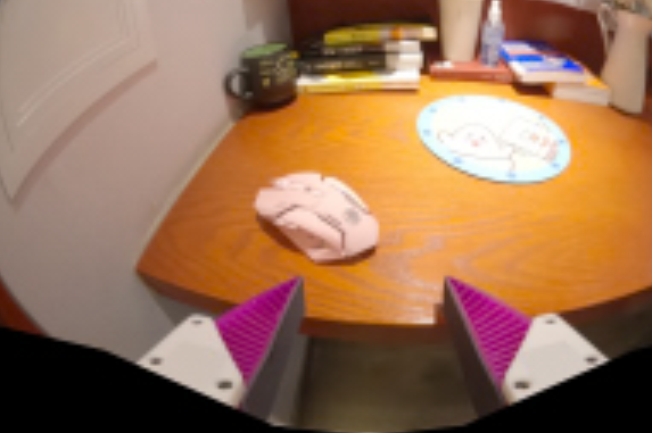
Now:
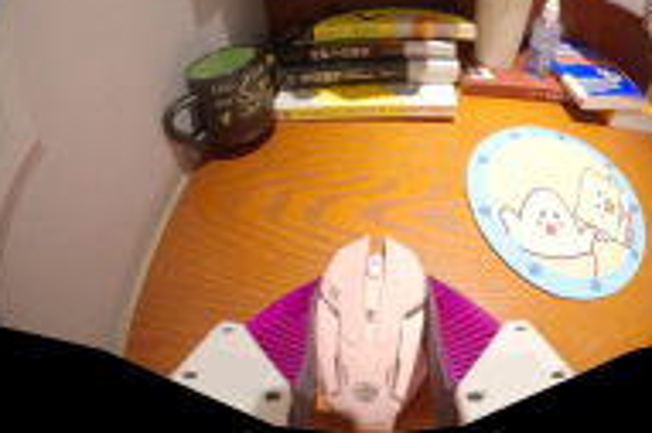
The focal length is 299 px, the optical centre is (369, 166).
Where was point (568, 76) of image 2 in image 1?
[514, 62]
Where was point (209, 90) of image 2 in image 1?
[257, 63]
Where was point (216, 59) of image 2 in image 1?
[260, 48]
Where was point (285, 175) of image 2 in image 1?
[301, 119]
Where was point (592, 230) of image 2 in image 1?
[512, 147]
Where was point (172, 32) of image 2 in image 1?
[232, 29]
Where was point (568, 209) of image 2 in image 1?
[493, 135]
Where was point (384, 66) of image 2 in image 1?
[369, 58]
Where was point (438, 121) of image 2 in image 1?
[407, 91]
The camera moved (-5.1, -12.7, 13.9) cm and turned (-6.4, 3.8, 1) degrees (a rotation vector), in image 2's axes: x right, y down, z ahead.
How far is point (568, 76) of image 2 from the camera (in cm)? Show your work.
Same point in image 1: (514, 62)
Lens distortion: too large to triangulate
Depth by eye ≈ 34.9 cm
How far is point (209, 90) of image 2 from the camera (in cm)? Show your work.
Same point in image 1: (257, 63)
Lens distortion: too large to triangulate
Depth by eye ≈ 24.4 cm
